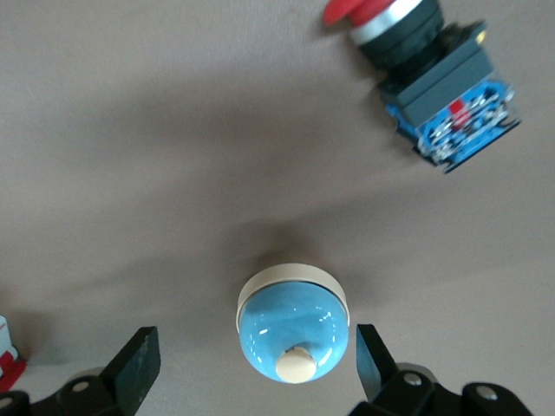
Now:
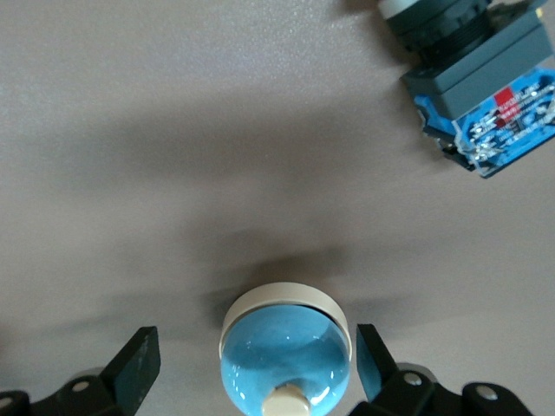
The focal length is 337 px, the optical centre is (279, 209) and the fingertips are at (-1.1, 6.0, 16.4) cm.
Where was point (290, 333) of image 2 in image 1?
[296, 306]
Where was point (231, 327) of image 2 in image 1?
[246, 302]
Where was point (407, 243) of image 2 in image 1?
[388, 227]
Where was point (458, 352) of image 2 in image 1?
[438, 316]
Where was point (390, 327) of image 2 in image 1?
[379, 297]
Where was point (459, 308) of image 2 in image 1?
[436, 279]
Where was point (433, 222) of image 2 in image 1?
[409, 207]
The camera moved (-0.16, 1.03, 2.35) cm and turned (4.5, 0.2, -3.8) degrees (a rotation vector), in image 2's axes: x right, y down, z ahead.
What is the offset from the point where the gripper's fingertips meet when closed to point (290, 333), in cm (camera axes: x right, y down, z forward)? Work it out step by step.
In image 1: (296, 306)
Lens distortion: small
Without the rotation = (296, 306) rotated by (-4.5, -0.2, 3.8) degrees = (288, 336)
Disparity in y = 336 - 333 = 3 px, too small to triangulate
Depth by eye ≈ 13.7 cm
Right of the camera = (x - centre x) * depth / focal length = (290 - 279) * 13.7 / 337 = 0.4 cm
Down from the camera = (y - centre y) * depth / focal length = (333 - 209) * 13.7 / 337 = 5.0 cm
Offset = (right, down, depth) - fingertips = (0.4, 5.0, 13.7) - (-1.1, 6.0, 16.4) = (1.5, -1.0, -2.7) cm
Would closing now pinch that exact spot? maybe
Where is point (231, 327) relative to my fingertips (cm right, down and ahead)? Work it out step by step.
In image 1: (246, 302)
Lens distortion: small
Without the rotation = (246, 302) rotated by (-4.5, -0.2, 3.8) degrees = (237, 329)
Disparity in x = 237 - 231 = 6 px, too small to triangulate
Depth by eye ≈ 14.9 cm
Right of the camera = (x - centre x) * depth / focal length = (231 - 279) * 14.9 / 337 = -2.1 cm
Down from the camera = (y - centre y) * depth / focal length = (327 - 209) * 14.9 / 337 = 5.2 cm
Offset = (right, down, depth) - fingertips = (-2.1, 5.2, 14.9) - (-1.1, 6.0, 16.4) = (-1.0, -0.8, -1.5) cm
Would closing now pinch that exact spot? yes
